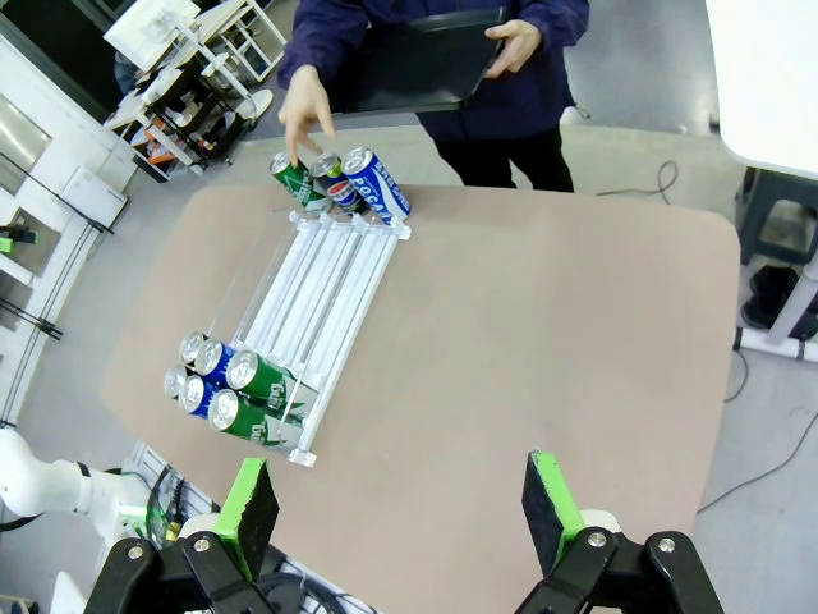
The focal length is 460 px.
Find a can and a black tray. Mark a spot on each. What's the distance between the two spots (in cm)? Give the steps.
Can: pixel (373, 182), depth: about 64.3 cm
Black tray: pixel (424, 64), depth: about 60.5 cm
Difference in the image plane: about 18.8 cm
Depth difference = 64.3 - 60.5 = 3.8 cm
Distance = sqrt(difference in the image plane^2 + depth difference^2) = sqrt(18.8^2 + 3.8^2) = 19.2 cm
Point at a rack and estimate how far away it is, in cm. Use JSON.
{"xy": [302, 319], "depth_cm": 71.6}
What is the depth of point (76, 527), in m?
2.210
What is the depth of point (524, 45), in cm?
54.3
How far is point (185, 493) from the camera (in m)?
0.879
